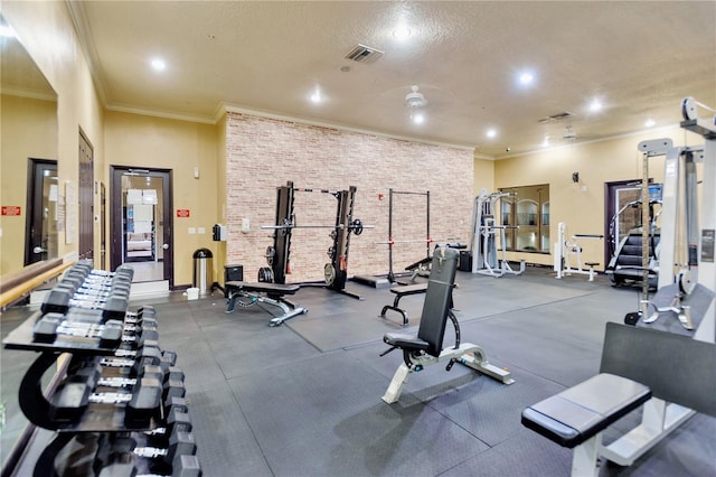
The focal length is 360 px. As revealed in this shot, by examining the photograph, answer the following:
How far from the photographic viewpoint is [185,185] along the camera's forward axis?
678cm

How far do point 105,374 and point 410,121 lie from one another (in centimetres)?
697

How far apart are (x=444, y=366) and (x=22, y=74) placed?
11.5ft

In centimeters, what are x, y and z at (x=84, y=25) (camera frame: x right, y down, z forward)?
(-295, -230, 384)

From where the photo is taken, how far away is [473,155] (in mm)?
10352

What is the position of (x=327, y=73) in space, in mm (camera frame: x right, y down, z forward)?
(-440, -2358, 5086)

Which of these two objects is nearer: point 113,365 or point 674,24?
point 113,365

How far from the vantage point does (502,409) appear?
240 centimetres

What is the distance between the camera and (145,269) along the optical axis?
24.8 feet

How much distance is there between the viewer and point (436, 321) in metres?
2.62

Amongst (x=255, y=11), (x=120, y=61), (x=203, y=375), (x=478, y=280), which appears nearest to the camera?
(x=203, y=375)

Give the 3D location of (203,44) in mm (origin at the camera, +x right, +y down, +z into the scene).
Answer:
(-1855, -2324, 4262)

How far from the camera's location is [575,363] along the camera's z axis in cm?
315

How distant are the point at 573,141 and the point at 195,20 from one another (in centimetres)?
900

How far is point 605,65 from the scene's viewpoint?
190 inches

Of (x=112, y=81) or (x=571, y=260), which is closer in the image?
(x=112, y=81)

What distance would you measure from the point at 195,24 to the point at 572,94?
5691 millimetres

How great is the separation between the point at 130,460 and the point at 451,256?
219cm

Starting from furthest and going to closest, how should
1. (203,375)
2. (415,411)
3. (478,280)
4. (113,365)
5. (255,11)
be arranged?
(478,280)
(255,11)
(203,375)
(415,411)
(113,365)

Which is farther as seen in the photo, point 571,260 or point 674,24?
point 571,260

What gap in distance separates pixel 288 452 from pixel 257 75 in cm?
488

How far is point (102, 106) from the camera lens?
6.00 meters

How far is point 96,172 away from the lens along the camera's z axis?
5.25 metres
